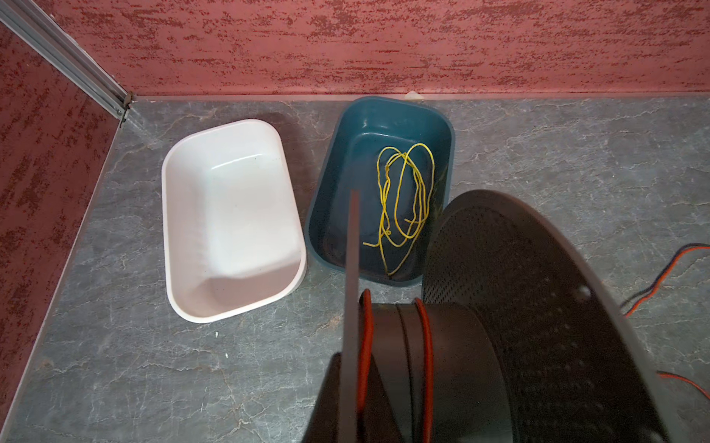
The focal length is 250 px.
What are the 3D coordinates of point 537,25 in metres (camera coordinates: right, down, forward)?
(0.257, -0.260, 0.364)

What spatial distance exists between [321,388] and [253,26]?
1.489ft

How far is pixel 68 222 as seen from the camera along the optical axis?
0.42 metres

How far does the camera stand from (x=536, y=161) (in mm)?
409

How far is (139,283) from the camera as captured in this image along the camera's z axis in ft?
1.17

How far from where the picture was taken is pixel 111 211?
0.39 metres

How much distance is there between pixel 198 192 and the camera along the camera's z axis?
0.39m

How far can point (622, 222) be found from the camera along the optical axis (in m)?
0.38

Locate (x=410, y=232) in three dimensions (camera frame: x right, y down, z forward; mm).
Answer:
(78, 14, 365)

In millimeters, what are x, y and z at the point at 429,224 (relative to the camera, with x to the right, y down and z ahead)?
(101, 4, 351)

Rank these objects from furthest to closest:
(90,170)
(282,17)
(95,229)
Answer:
(90,170), (95,229), (282,17)

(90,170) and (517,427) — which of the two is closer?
(517,427)

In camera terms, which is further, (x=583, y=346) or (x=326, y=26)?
(x=326, y=26)

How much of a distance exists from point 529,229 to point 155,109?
0.59 m

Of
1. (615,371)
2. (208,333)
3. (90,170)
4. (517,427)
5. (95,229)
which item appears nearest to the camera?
(615,371)

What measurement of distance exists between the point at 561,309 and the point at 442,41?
42.2 centimetres

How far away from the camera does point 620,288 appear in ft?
1.13

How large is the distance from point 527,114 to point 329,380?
51.6 cm

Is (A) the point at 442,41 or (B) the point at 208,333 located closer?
(B) the point at 208,333

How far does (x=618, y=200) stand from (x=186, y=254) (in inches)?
24.39

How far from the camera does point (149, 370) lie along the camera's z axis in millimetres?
322

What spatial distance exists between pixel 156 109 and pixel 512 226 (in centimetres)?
58.6

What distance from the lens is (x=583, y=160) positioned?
40.8 centimetres
